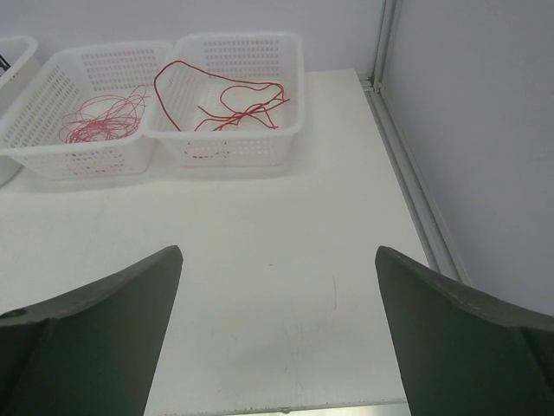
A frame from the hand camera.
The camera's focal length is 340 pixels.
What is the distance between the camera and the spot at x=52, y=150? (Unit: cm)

51.8 cm.

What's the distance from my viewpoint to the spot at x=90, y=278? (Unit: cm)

49.1 cm.

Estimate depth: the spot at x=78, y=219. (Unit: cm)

56.3 cm.

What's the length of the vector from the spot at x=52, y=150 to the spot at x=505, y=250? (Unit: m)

0.654 m.

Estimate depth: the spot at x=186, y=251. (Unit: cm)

51.1 cm.

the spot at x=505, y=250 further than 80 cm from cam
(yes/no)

No.

